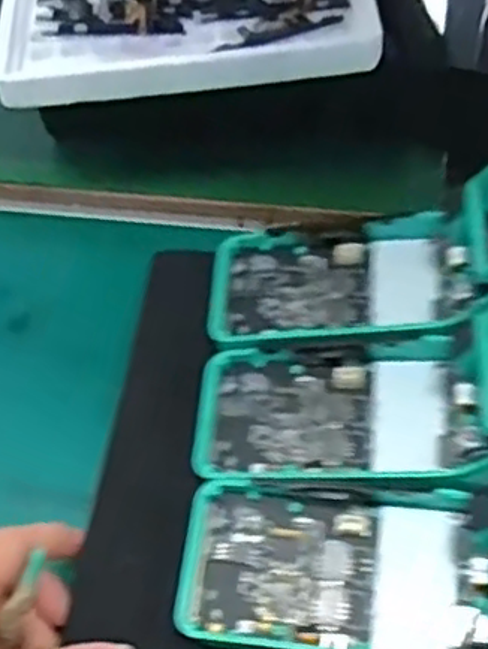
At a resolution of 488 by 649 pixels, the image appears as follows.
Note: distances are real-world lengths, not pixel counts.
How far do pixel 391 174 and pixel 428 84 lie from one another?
5.7 cm

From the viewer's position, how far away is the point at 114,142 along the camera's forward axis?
0.57m

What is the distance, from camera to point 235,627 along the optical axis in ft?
1.14

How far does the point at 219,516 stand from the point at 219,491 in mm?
12

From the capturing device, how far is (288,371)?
0.43 m

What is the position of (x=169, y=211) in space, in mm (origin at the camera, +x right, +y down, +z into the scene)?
(-45, -67, 529)

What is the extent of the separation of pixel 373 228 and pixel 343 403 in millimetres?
109

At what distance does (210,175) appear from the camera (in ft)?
1.90

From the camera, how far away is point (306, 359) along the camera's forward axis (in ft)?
1.40

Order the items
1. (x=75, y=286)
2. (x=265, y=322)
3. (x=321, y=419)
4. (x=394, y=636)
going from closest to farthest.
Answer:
(x=394, y=636)
(x=321, y=419)
(x=265, y=322)
(x=75, y=286)

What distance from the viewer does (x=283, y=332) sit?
0.44 meters

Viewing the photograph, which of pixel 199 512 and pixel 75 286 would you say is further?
pixel 75 286

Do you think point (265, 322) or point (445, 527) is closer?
point (445, 527)

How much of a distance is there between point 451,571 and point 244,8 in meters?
0.33

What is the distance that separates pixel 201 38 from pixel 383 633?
0.33 metres

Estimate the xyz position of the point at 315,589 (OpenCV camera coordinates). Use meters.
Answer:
(0.031, 0.114, 0.352)

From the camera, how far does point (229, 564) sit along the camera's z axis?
362 mm

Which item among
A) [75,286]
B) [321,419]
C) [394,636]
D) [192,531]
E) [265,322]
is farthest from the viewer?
[75,286]

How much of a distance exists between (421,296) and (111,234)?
19.1 cm

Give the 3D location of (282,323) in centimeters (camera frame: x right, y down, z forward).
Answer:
(2.0, 0.0, 44.4)

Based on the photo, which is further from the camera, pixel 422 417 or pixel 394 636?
pixel 422 417

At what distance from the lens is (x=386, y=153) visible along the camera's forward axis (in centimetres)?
56.5

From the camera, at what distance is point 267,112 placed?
1.879 feet
